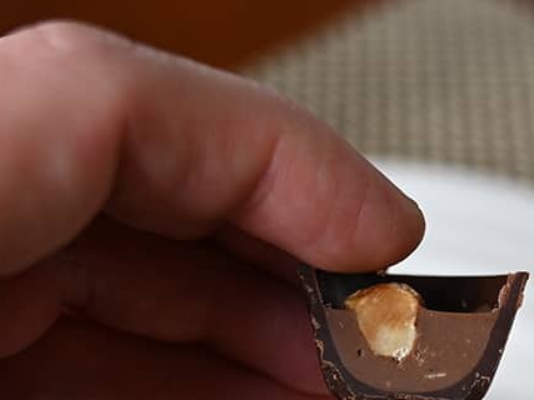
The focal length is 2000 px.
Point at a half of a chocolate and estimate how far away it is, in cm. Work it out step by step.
Pixel: (409, 333)
Endpoints: (314, 333), (509, 335)
Apparent size = sqrt((509 - 314)^2 + (335 - 333)^2) = 195 px
Real size ≈ 2.4 cm
Distance = focal length * real size / apparent size = 2000 * 2.4 / 195 = 24.6 cm
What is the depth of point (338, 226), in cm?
24.7
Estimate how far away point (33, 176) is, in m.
0.220
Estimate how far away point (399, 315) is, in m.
0.250
